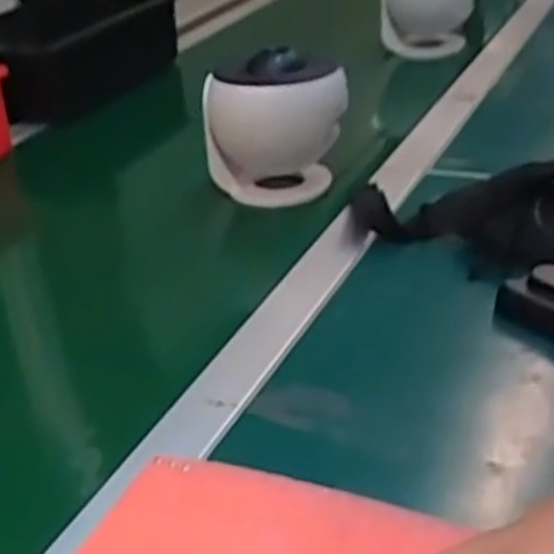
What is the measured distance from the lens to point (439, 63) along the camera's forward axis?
3.695 ft

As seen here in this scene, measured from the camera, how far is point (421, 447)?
0.481 metres

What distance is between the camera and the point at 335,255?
0.654 metres

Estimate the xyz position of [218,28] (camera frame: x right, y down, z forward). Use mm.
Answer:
(-91, -370, 1382)

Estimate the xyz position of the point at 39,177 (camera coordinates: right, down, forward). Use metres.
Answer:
(-0.270, -0.112, 0.997)

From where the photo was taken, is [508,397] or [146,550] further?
[508,397]

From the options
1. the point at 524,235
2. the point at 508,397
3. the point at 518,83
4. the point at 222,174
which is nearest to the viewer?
the point at 508,397

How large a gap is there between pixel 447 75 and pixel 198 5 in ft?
3.299

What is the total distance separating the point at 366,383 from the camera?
516 millimetres

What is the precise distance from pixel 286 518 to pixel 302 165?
42.5cm

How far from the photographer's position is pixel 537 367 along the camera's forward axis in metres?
0.527

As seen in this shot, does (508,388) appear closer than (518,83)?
Yes

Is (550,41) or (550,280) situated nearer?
(550,280)

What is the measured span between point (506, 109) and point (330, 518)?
584mm

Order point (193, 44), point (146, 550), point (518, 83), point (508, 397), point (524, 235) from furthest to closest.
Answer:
point (193, 44) > point (518, 83) > point (524, 235) > point (508, 397) > point (146, 550)

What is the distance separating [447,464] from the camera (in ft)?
1.567

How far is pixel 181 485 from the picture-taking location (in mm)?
431

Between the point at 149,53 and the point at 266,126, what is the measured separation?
445mm

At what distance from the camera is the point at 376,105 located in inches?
45.31

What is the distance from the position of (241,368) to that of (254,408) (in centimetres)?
3.3

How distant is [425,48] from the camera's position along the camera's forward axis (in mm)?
1106

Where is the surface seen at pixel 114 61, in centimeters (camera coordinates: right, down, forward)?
(-19.5, -25.4, 107.8)

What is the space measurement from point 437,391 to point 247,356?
11.4 cm
